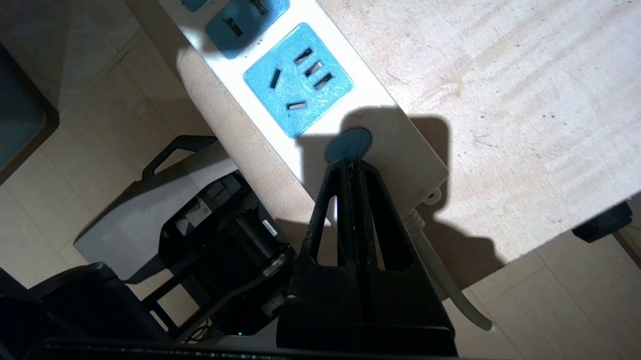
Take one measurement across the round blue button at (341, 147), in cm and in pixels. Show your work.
True span ≈ 2.2 cm
Edges: (324, 152), (372, 139)
Span in the image = √((372 - 324)² + (152 - 139)²) = 50 px
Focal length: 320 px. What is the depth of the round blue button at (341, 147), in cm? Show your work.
Distance = focal length · true span / span in the image = 320 · 2.2 / 50 = 14.1 cm
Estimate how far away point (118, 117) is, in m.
1.010
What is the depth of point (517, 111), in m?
0.136
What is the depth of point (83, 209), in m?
1.087
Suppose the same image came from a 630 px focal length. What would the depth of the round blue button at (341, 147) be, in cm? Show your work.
Distance = focal length · true span / span in the image = 630 · 2.2 / 50 = 27.7 cm
